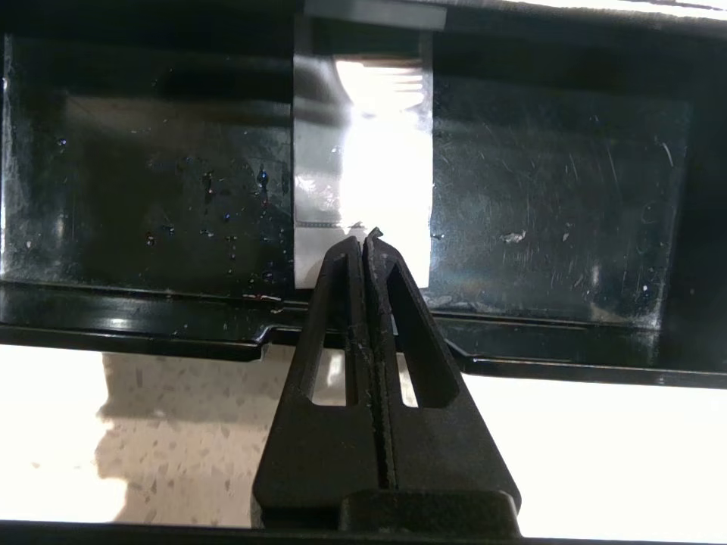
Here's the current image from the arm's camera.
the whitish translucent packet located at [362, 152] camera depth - 0.135 metres
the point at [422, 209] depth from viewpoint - 0.139 metres
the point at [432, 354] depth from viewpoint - 0.098 metres
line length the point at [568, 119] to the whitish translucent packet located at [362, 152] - 0.061 metres
